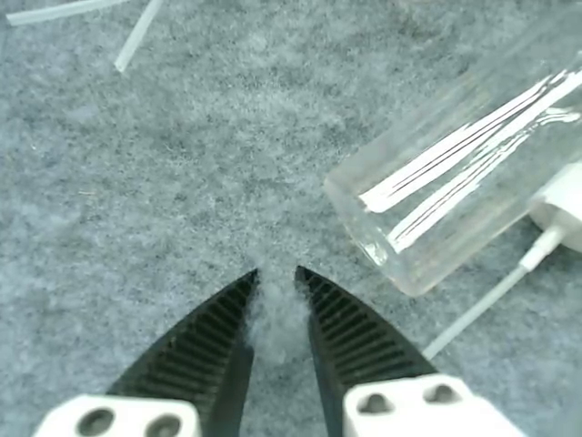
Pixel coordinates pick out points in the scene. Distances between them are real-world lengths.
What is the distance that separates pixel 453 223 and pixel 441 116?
3.6cm

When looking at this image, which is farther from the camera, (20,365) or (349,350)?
(20,365)

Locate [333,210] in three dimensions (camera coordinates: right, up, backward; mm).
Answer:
(14, 2, -136)

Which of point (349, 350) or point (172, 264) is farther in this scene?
point (172, 264)

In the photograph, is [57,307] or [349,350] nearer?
[349,350]

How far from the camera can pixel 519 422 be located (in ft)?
0.420

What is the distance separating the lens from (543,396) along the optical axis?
12.9 cm

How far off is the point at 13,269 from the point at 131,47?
0.086 m

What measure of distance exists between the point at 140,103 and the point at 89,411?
4.07 inches

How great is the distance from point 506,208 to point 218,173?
96mm

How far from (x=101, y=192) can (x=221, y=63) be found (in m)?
0.060

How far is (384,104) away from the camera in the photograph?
0.456 feet

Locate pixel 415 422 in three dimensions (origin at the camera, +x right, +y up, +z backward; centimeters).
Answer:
(2.1, -3.5, -7.0)

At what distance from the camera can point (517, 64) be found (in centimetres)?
13.9

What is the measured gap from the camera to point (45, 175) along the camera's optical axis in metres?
0.141

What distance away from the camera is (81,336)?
13.5 cm

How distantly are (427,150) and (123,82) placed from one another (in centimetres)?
10.7

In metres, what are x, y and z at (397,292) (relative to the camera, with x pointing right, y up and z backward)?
(0.035, -0.024, -0.133)

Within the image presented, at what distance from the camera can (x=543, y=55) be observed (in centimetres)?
13.9

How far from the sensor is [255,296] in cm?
13.0

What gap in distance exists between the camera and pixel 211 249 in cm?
13.6
